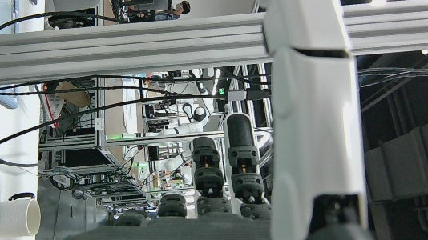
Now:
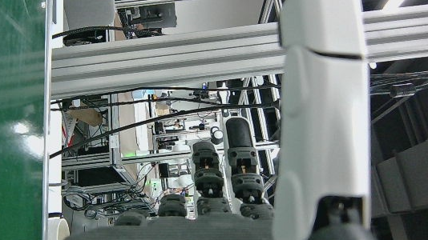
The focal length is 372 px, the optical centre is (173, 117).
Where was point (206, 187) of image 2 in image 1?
on the gripper
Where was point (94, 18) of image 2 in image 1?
out of view
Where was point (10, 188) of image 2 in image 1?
out of view
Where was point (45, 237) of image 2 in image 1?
out of view
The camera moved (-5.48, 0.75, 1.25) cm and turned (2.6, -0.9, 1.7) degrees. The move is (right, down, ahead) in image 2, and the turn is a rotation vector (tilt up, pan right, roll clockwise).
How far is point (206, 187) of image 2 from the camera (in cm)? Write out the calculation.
Same point in image 1: it moves with the camera, so can't triangulate
Estimated depth ≈ 22.1 cm
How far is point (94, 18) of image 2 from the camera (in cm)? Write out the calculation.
Same point in image 1: out of view, so can't triangulate
Estimated depth ≈ 192.2 cm
